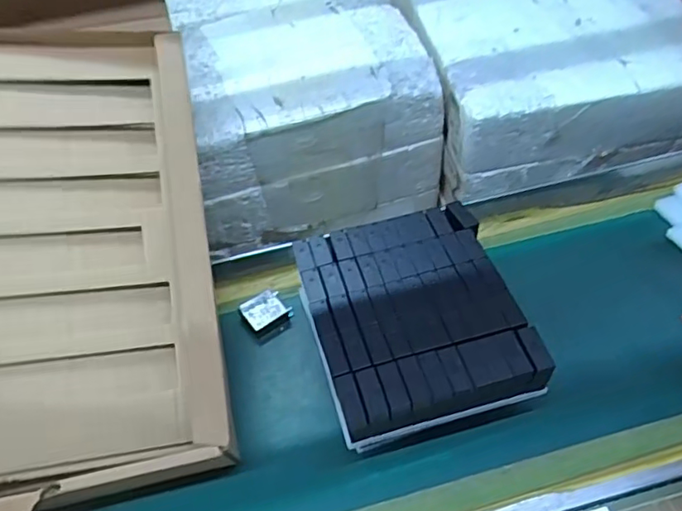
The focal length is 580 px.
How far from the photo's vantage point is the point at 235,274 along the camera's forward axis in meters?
0.420

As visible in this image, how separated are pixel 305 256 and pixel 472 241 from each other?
9.8cm

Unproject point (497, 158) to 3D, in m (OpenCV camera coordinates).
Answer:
(0.126, -0.078, 0.469)

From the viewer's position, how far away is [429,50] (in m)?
0.493

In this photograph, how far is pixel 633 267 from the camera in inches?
15.90

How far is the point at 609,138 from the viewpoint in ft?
1.552

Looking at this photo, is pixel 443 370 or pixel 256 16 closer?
pixel 443 370

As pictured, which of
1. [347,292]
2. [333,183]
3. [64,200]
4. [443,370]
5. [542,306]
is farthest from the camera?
[333,183]

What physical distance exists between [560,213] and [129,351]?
317 mm

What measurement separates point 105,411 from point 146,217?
0.384 feet

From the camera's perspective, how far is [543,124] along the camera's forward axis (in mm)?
450

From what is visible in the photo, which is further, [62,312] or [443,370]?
[62,312]

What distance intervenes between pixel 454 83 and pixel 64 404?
0.355 metres

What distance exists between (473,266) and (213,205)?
235 mm

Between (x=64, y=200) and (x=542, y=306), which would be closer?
(x=64, y=200)

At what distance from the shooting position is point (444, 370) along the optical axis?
0.284 meters

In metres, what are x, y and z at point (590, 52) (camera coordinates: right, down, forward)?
(0.203, -0.165, 0.475)

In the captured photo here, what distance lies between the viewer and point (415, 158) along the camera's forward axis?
1.652 ft

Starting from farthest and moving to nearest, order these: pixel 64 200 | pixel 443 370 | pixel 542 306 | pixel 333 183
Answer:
pixel 333 183 > pixel 542 306 > pixel 64 200 > pixel 443 370

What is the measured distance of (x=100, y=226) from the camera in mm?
355

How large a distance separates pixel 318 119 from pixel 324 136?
17mm

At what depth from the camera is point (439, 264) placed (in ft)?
1.086

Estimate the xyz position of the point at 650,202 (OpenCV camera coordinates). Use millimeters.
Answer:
(232, -40, 437)
